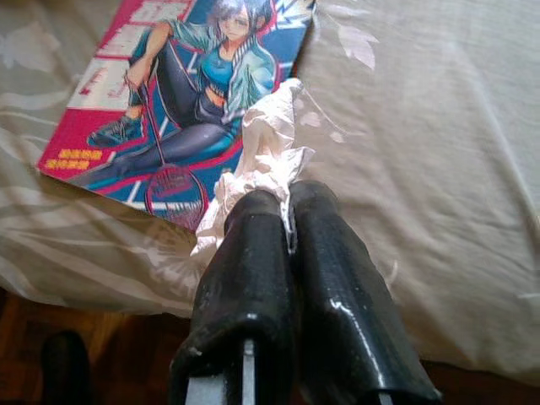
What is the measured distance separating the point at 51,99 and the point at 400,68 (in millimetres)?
254

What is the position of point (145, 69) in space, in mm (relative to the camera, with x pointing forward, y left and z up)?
(240, 88, 93)

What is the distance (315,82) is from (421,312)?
164 mm

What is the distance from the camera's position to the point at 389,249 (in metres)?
0.208

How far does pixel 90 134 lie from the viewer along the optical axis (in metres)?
0.229

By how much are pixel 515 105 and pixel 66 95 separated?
0.313m

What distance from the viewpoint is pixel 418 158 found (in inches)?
8.46

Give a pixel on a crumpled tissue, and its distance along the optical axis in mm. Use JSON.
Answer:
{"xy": [257, 159], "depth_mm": 110}

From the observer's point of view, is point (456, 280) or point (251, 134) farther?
point (456, 280)

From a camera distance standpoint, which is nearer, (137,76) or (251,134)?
(251,134)

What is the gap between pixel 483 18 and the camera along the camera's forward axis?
23.7 cm

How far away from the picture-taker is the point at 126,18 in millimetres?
256

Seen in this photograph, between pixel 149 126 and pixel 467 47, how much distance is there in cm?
22.5

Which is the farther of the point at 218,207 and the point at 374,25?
the point at 374,25

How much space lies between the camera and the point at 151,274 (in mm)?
216

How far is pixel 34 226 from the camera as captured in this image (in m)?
0.219

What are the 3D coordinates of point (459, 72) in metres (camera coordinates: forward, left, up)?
(0.227, -0.129, 0.087)

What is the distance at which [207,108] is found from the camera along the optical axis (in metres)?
0.227
